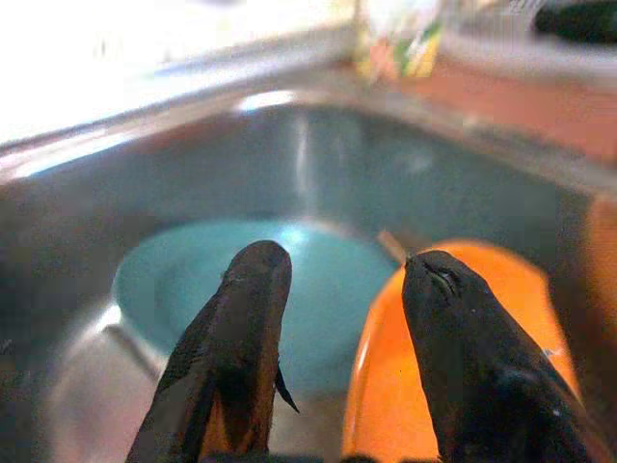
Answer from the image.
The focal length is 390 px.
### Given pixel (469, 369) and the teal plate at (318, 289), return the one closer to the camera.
pixel (469, 369)

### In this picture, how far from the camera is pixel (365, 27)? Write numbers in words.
thirty-four centimetres

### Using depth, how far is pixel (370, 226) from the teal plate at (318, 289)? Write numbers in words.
eight centimetres

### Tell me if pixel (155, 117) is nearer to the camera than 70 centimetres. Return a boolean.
true

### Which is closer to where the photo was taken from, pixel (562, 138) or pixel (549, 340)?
pixel (549, 340)

